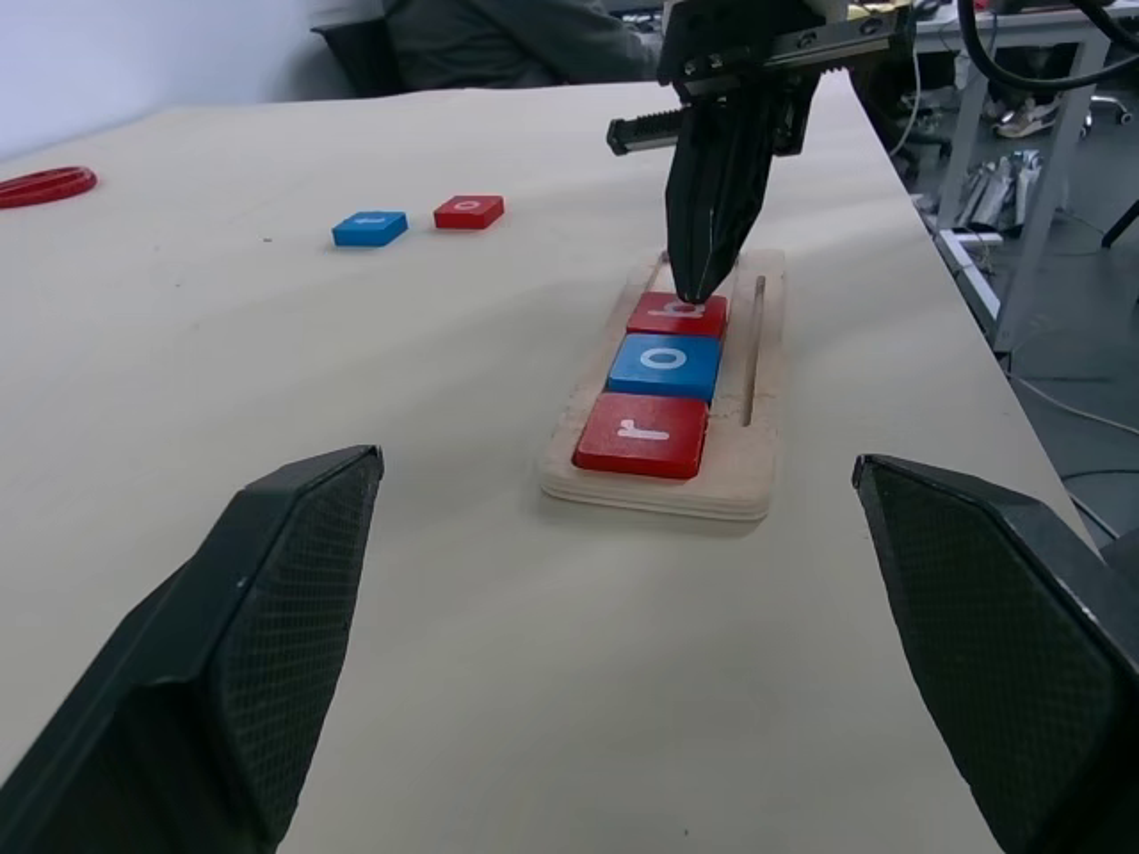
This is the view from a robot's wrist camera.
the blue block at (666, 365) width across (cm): 2.9
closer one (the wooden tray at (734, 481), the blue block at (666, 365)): wooden tray
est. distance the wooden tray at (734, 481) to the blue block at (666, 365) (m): 0.049
